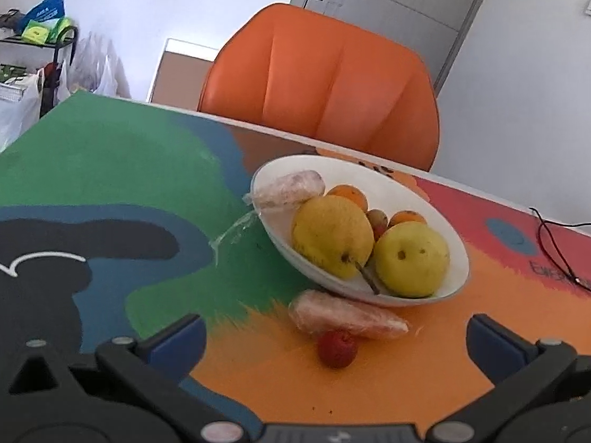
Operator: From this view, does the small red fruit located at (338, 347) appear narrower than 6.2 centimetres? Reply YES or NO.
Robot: YES
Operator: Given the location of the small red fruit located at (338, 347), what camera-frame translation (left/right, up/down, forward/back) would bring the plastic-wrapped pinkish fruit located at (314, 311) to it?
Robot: 1.5 centimetres to the right, 2.1 centimetres down, 0.8 centimetres back
